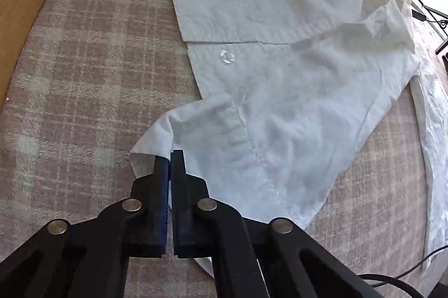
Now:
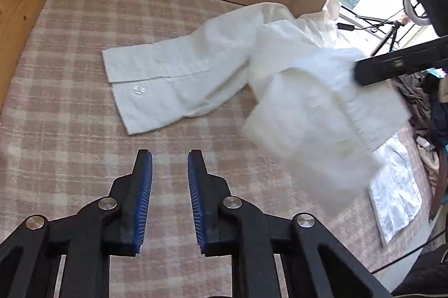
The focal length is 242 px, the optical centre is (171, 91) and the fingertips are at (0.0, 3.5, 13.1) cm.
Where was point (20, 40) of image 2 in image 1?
out of view
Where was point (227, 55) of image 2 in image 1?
[331, 25]
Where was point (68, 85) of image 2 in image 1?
[119, 41]
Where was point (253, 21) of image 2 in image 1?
out of view
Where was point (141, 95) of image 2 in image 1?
[230, 66]
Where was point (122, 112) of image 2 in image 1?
[202, 89]
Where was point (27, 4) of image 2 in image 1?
out of view
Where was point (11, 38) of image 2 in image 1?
out of view
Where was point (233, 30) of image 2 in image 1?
out of view
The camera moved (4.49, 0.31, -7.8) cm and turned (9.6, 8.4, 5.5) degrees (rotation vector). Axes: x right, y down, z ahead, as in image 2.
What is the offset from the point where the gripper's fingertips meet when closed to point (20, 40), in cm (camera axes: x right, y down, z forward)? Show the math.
In image 1: out of view, so can't triangulate
Depth by eye ≈ 22.6 cm
Right of the camera ≈ -16.7 cm
Down from the camera ≈ -5.7 cm
From the fingertips = (right, down, depth) - fingertips = (-16.7, -5.7, 22.6) - (0.0, 3.5, 13.1) = (-16.7, -9.2, 9.5) cm
Between the fingers? no
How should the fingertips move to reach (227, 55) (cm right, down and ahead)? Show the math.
In image 1: (331, 25)
Lens distortion: too large to triangulate
Depth by eye ≈ 28.9 cm
Right of the camera ≈ 7.0 cm
Down from the camera ≈ -4.4 cm
From the fingertips = (right, down, depth) - fingertips = (7.0, -4.4, 28.9) - (0.0, 3.5, 13.1) = (7.0, -7.9, 15.8) cm
Between the fingers? no
